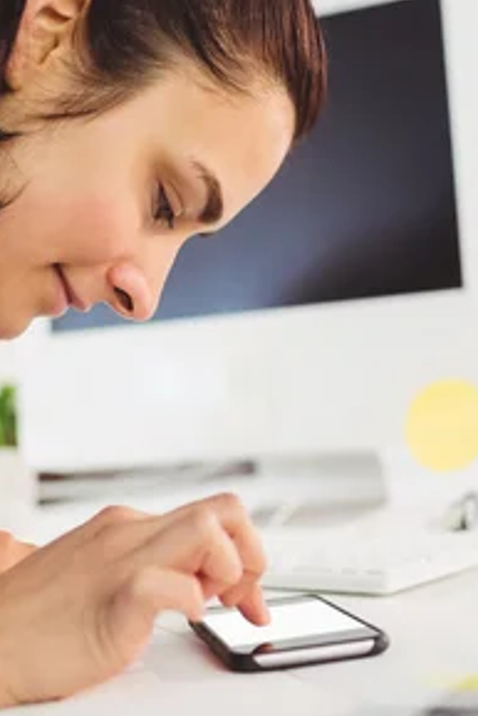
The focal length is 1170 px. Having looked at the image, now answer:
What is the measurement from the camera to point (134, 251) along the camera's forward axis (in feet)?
2.40

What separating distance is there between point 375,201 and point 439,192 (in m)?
0.06

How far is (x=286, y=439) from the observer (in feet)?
3.60

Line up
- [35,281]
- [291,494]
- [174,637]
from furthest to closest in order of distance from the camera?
[291,494], [35,281], [174,637]

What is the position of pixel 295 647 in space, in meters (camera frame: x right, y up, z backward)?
(0.03, -0.14, -0.55)

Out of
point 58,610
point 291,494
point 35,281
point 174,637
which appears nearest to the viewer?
point 58,610

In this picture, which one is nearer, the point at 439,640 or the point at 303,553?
the point at 439,640

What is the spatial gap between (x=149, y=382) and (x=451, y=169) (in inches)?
14.1

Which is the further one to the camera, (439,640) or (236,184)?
(236,184)

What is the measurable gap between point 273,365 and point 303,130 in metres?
0.33

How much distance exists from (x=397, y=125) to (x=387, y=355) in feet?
0.70

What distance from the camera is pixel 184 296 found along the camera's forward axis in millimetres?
1157

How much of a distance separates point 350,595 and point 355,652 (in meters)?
0.17

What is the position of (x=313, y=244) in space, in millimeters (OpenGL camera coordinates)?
(70, 107, -1102)

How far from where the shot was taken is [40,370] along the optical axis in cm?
122

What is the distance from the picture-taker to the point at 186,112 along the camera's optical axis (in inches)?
27.7

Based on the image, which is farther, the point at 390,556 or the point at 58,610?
the point at 390,556

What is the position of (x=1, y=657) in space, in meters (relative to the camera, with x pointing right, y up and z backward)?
(-0.10, -0.13, -0.50)

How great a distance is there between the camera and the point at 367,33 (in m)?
1.08

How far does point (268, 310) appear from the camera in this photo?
112cm

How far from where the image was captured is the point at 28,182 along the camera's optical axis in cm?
70

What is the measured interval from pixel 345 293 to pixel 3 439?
40 cm

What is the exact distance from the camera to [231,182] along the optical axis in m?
0.73
